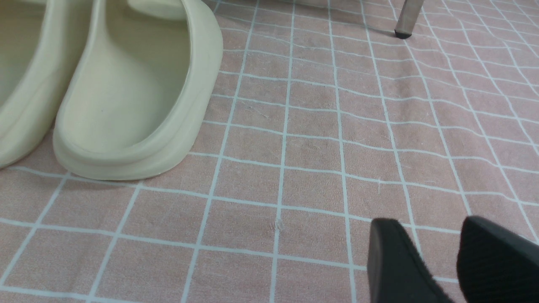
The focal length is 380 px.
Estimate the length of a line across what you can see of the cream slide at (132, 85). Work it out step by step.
True size ≈ 10.2 cm
Opposite edges: (76, 67), (206, 109)
Size in pixels = sqrt((206 - 76)^2 + (109 - 67)^2) = 137 px
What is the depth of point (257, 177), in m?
0.285
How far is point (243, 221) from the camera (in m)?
0.256
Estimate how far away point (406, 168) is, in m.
0.301
